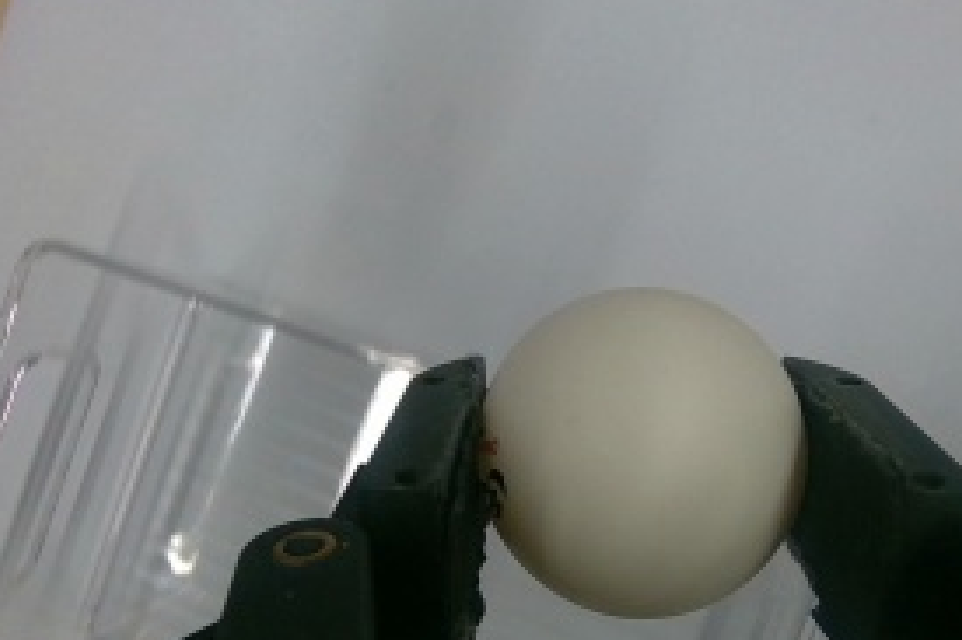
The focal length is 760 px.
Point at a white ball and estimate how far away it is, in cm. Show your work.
Pixel: (641, 403)
Edge pixels: (484, 454), (802, 454)
Apparent size = 802 - 484 = 318 px
Physical size ≈ 3.3 cm
Distance from the camera = focal length * physical size / apparent size = 760 * 3.3 / 318 = 7.9 cm
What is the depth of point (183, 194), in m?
0.295
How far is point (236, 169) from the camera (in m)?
0.292
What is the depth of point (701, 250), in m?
0.266
